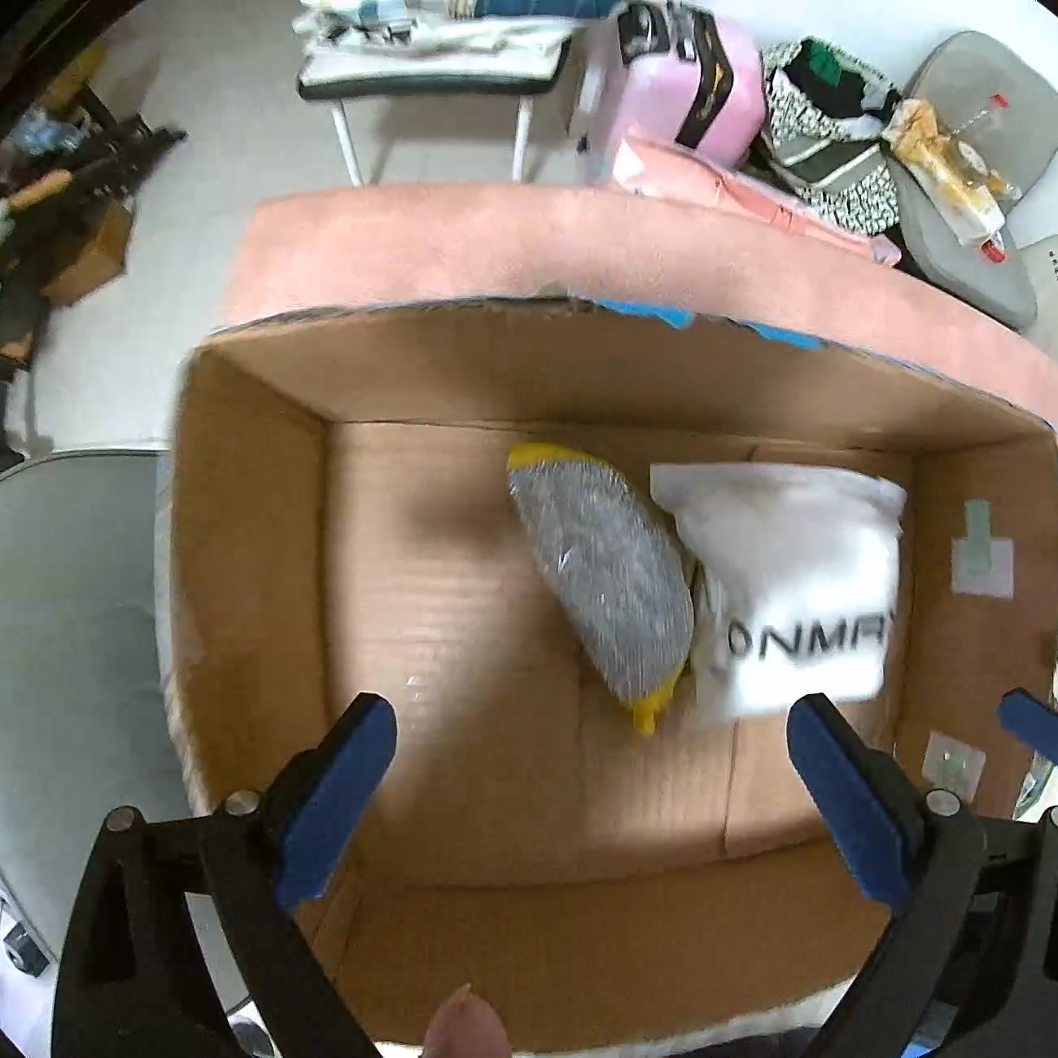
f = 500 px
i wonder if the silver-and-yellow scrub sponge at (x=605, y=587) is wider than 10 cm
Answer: Nope
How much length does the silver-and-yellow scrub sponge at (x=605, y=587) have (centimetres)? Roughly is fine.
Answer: 11 cm
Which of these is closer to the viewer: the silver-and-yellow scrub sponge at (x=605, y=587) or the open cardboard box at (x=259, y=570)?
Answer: The open cardboard box
